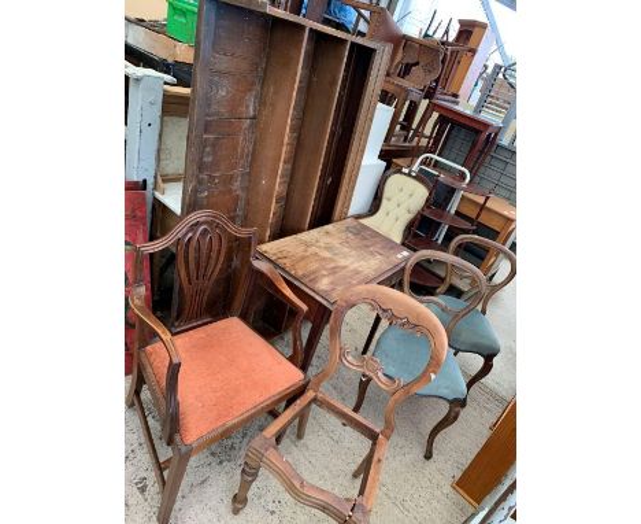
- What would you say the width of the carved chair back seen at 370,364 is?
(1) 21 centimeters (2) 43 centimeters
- (2)
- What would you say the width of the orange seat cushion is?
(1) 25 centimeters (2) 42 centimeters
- (2)
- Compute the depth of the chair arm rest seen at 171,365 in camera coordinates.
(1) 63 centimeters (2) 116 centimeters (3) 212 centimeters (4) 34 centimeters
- (2)
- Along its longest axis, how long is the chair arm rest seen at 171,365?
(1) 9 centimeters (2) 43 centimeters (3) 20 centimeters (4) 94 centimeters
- (2)
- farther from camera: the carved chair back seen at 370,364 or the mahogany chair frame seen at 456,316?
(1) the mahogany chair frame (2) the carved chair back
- (1)
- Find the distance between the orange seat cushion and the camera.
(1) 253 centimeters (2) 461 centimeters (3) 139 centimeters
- (3)
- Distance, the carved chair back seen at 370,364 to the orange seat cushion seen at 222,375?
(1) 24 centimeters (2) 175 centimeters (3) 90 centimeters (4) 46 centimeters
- (4)
